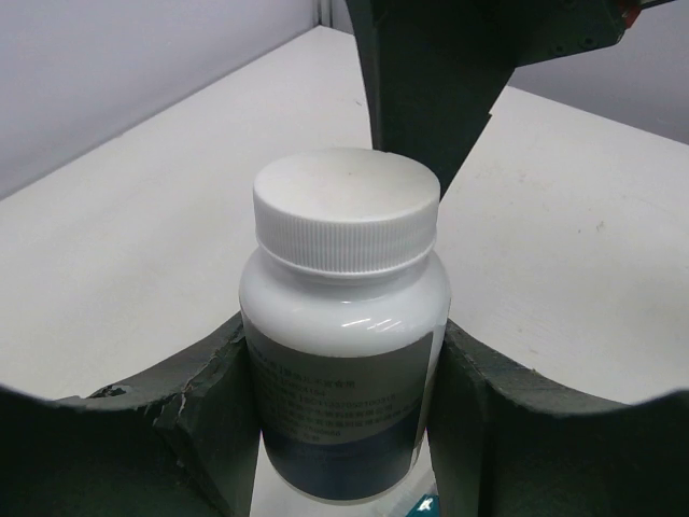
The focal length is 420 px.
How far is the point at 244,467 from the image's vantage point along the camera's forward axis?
11.0cm

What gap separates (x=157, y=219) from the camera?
1.435 feet

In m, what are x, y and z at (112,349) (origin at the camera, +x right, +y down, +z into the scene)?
(-0.191, 0.071, 0.344)

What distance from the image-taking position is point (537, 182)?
18.33 inches

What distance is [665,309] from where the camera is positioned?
0.362 metres

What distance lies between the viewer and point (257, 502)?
274 mm

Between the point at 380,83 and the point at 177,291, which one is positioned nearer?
the point at 380,83

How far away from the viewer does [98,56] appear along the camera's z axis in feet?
1.622

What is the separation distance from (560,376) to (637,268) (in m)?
0.150

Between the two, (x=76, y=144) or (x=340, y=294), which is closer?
(x=340, y=294)

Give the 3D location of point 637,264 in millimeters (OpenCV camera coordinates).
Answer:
(276, 2, 393)

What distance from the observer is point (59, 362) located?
1.108 feet

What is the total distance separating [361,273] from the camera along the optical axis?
0.251 ft

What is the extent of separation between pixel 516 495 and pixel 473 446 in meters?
0.016

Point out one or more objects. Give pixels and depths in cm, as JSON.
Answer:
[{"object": "bottle", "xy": [345, 323], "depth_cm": 8.1}]

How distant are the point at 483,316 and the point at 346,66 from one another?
0.452 meters

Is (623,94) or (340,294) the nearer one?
(340,294)

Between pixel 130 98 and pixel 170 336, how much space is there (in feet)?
1.199
